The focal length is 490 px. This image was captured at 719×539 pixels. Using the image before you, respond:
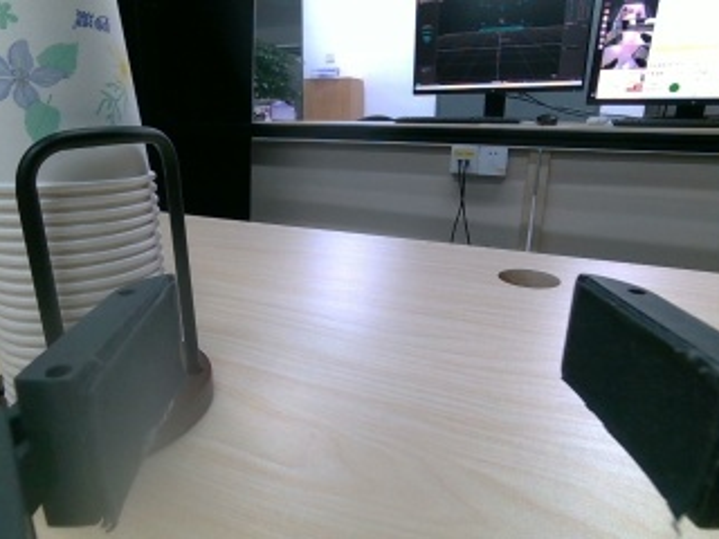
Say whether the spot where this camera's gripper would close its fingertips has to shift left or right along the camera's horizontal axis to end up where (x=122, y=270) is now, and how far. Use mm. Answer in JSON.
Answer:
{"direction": "left", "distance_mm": 97}

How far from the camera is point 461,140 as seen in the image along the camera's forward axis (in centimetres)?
148.1

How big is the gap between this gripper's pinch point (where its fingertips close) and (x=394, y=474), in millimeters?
107

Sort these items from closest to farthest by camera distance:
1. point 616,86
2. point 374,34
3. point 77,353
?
point 77,353 → point 616,86 → point 374,34

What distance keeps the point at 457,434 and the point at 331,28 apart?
3927mm

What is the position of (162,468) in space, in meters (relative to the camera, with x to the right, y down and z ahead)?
(-0.078, 0.079, 0.189)

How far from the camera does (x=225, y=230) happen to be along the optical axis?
0.56 metres

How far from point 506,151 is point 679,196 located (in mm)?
466

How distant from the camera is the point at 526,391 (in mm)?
249

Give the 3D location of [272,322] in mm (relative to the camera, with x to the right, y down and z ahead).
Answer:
(-58, 35, 323)

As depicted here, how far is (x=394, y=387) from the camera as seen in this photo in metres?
0.25

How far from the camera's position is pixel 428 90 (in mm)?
1836

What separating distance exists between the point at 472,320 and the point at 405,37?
3574 millimetres

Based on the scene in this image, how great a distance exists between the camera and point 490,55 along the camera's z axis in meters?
1.72

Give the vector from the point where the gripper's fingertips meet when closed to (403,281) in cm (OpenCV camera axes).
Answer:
(3.3, 0.4, 29.3)

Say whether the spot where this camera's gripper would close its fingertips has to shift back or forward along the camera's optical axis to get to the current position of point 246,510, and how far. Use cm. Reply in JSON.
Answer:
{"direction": "forward", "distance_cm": 5.8}

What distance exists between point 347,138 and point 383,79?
2.38 metres

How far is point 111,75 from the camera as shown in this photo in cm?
17.9

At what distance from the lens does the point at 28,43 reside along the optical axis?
160 mm

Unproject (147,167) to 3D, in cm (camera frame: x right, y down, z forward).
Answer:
(-8.9, -4.3, 20.0)

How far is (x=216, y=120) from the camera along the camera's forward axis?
4.537 ft

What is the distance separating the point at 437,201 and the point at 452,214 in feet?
0.22

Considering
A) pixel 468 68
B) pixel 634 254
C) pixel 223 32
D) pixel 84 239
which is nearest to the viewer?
pixel 84 239

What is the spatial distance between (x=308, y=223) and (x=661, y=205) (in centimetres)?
109.2

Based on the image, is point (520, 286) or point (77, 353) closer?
point (77, 353)

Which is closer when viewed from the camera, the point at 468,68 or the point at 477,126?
the point at 477,126

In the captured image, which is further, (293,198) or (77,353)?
(293,198)
